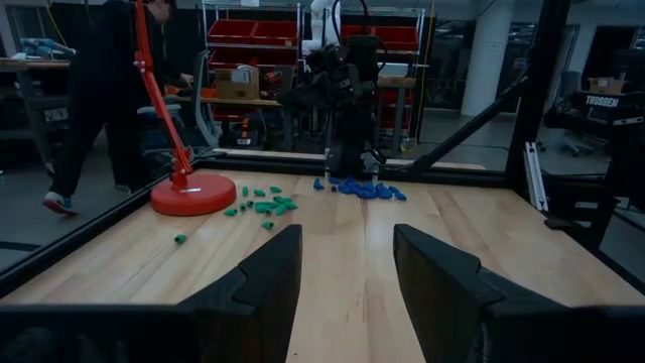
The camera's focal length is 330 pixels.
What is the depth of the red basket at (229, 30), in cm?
434.9
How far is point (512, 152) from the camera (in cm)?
71.3
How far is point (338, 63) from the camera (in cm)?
58.6
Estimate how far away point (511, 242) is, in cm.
50.4
